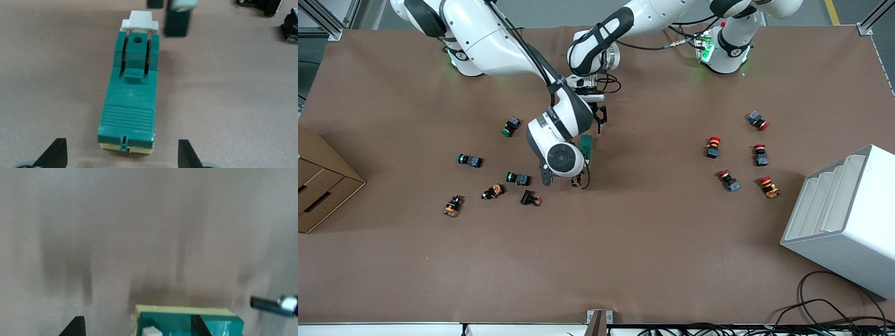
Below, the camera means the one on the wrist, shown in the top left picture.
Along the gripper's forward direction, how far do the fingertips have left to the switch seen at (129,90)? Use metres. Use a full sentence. Along where the gripper points, the separation between its tips and the switch seen at (129,90) is 0.014 m.
